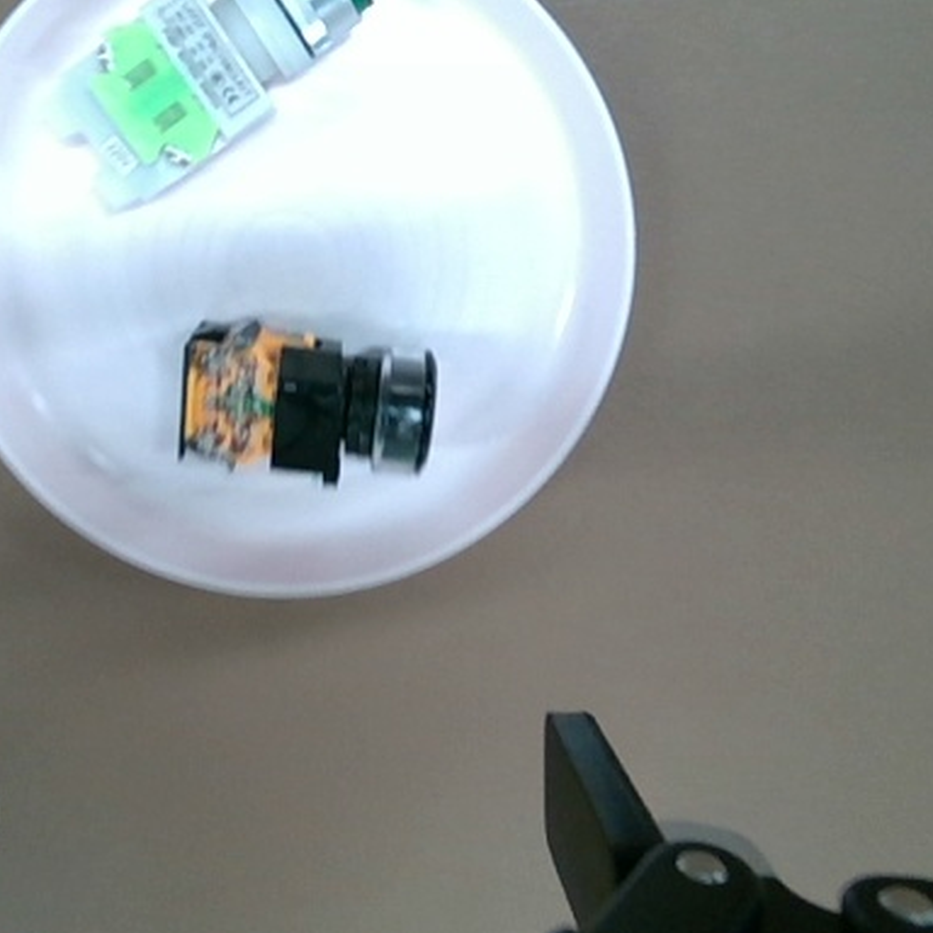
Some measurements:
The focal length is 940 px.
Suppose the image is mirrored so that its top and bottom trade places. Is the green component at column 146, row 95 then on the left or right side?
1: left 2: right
1
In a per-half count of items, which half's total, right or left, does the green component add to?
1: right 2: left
2
